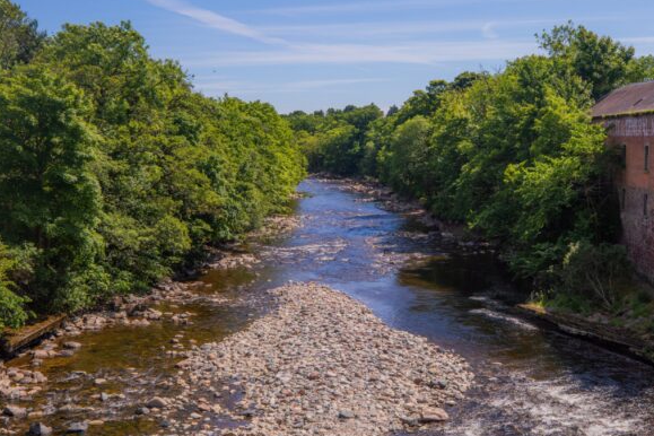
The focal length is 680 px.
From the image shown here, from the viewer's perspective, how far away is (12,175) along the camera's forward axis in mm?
30728

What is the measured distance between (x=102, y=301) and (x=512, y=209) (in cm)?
2671

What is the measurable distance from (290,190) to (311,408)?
183 feet

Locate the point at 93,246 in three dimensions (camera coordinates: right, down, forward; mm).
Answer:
(-10461, 1282, 31235)

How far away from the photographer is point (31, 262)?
29.5m

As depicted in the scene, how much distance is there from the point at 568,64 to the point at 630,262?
21.9 m

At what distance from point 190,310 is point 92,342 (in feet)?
21.2

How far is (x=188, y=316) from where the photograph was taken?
33811mm

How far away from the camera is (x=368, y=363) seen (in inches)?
1033

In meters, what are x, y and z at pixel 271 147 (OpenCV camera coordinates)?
(-5.62, -7.22, 69.88)

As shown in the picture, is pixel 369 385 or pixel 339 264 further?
pixel 339 264

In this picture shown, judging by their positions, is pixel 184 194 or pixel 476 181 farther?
pixel 476 181

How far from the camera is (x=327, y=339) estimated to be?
95.4 feet

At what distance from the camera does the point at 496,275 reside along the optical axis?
145ft

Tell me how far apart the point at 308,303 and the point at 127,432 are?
51.6 feet

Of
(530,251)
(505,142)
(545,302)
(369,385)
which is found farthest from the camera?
(505,142)

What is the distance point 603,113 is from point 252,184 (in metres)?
26.0

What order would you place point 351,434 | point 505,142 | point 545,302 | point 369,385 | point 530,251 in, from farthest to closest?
1. point 505,142
2. point 530,251
3. point 545,302
4. point 369,385
5. point 351,434

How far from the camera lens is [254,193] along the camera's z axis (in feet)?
169

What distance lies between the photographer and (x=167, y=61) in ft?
149

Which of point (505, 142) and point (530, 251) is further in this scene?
point (505, 142)

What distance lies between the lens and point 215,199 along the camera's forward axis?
4197cm

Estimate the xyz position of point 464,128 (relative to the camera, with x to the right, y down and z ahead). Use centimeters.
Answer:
(1337, -871, 6532)
